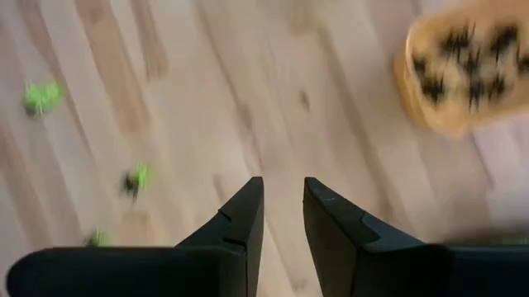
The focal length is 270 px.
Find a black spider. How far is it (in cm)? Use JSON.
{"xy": [456, 42], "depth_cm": 26.2}
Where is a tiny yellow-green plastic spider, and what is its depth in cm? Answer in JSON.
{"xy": [45, 93], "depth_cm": 32.3}
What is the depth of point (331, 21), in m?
0.28
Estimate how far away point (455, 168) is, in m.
0.27
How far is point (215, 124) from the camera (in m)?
0.30
